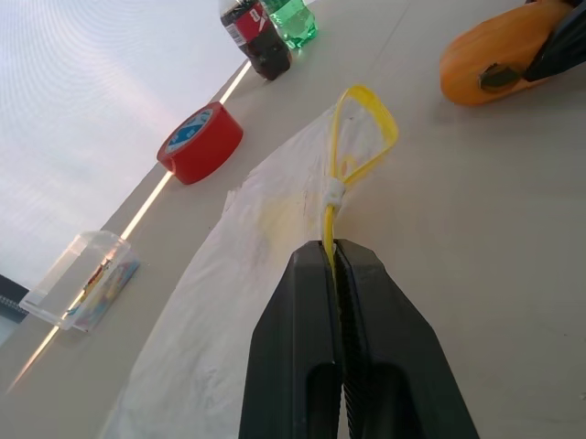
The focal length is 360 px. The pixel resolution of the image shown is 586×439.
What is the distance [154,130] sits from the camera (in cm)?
82.1

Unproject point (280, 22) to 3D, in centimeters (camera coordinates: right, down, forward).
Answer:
(-1.9, -31.0, 55.6)

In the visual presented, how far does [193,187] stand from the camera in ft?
1.538

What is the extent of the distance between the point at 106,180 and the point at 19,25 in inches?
11.95

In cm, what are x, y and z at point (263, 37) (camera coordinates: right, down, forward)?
(-4.2, -26.4, 51.4)

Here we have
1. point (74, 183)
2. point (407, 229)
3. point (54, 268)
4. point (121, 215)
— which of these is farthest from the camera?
point (74, 183)

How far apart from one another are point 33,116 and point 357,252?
2.564 ft

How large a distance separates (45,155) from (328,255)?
0.769m

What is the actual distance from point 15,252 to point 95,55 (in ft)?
1.357

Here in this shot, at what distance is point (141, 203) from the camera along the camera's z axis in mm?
556

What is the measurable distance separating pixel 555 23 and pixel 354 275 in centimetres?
20.6

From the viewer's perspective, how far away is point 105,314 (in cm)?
37.8

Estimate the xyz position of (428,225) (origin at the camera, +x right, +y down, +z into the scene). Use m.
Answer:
(0.073, 0.002, 0.193)

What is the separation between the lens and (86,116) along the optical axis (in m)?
0.718

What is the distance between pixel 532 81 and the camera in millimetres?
208

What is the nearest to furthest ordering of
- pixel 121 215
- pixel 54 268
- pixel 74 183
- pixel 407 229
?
1. pixel 407 229
2. pixel 54 268
3. pixel 121 215
4. pixel 74 183

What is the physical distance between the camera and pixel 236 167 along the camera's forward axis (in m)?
0.426

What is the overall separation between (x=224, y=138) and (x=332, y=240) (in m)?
0.399

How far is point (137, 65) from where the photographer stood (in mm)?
776

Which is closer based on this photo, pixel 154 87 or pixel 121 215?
pixel 121 215

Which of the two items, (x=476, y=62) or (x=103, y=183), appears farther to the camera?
(x=103, y=183)

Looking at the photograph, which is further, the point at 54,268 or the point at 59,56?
the point at 59,56

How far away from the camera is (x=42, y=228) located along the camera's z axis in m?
0.688
